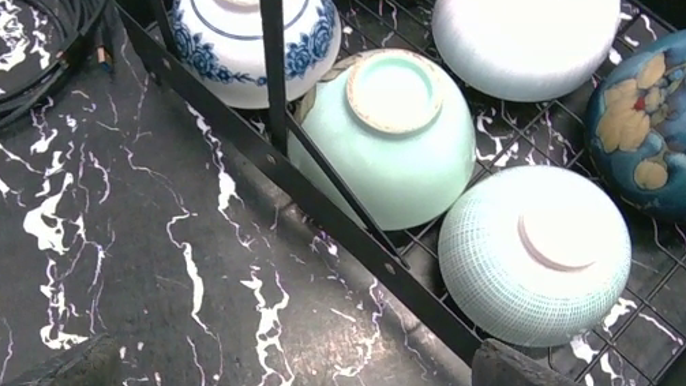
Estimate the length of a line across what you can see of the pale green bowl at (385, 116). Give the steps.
True size ≈ 8.8 cm
Edge pixels: (341, 176), (457, 85)
Size in pixels = √((457 − 341)² + (176 − 85)²) = 147 px
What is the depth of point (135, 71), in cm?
43.2
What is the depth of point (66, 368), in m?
0.118
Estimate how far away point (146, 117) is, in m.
0.421
